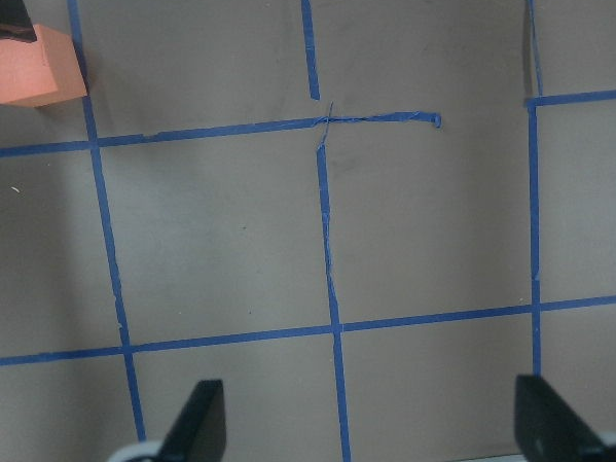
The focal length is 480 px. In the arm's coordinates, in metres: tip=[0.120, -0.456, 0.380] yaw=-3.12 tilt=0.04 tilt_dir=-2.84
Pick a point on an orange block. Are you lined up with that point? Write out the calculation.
Orange block: at (39, 71)
Where the gripper would land: (331, 236)
Gap right in the picture ≈ -0.273 m
Gap up in the picture ≈ 0.174 m
Picture right, in the arm's axes = (cos(yaw), sin(yaw)) = (cos(-3.12), sin(-3.12)) = (-1.000, -0.022)
Picture up, in the arm's axes = (-sin(yaw), cos(yaw)) = (0.022, -1.000)
Move = gap right · picture right + gap up · picture up = -0.273 · (-1.000, -0.022) + 0.174 · (0.022, -1.000) = (0.277, -0.168) m
New position = tip + move = (0.120, -0.456) + (0.277, -0.168) = (0.397, -0.624) m
Distance to move = √(0.277² + (-0.168)²) = 0.324 m
Lined up (within 0.02 m)? 0.324 ≥ 0.02, so no
